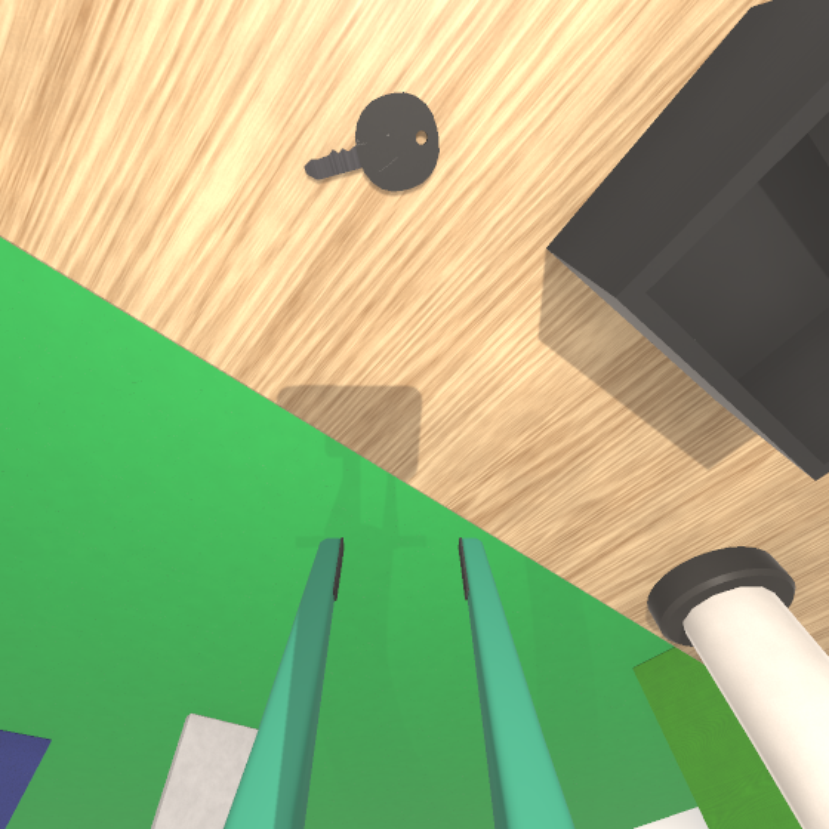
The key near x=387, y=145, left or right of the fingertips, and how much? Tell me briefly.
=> About 3 mm to the left, I think.
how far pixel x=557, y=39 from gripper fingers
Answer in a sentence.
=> Distance is 164 mm.
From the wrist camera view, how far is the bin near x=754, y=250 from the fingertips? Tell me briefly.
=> 179 mm in a straight line.
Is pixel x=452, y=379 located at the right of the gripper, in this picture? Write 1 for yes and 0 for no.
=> 1
